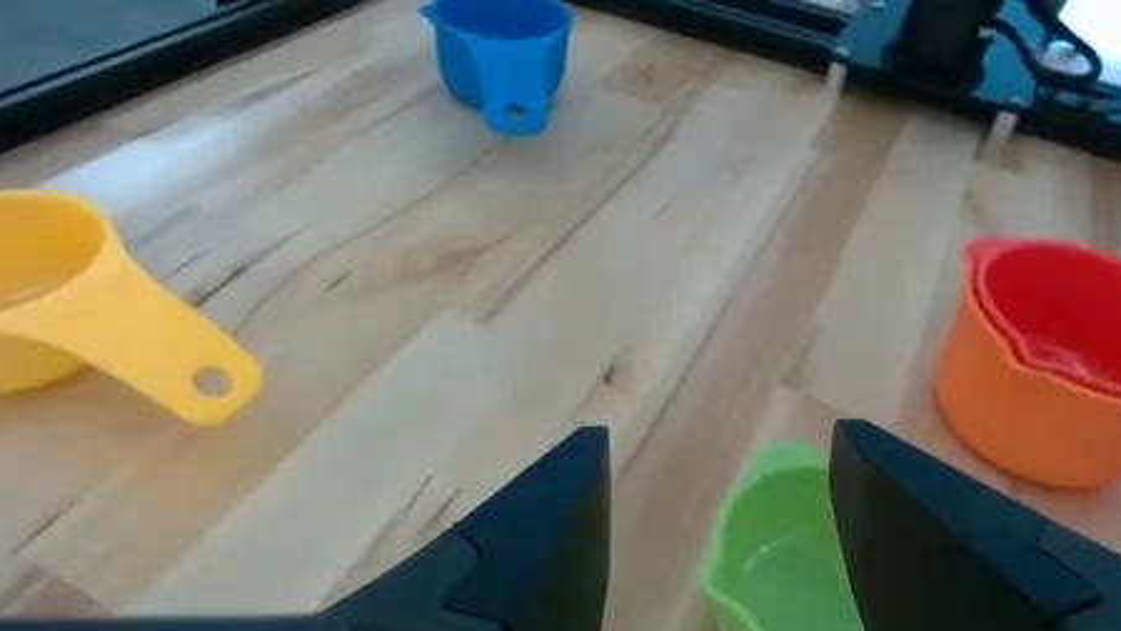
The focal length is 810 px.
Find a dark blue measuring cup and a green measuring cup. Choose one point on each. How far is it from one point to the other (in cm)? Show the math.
Dark blue measuring cup: at (495, 51), depth ~ 41.2 cm
Green measuring cup: at (777, 592), depth ~ 23.9 cm
Offset in the image plane ~ 24.6 cm
Depth offset = 41.2 - 23.9 = 17.3 cm
Distance = sqrt(offset in the image plane**2 + depth offset**2) = sqrt(24.6**2 + 17.3**2) = 30.1 cm
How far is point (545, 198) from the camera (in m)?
0.393
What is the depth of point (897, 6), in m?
0.572
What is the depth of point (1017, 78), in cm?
51.1
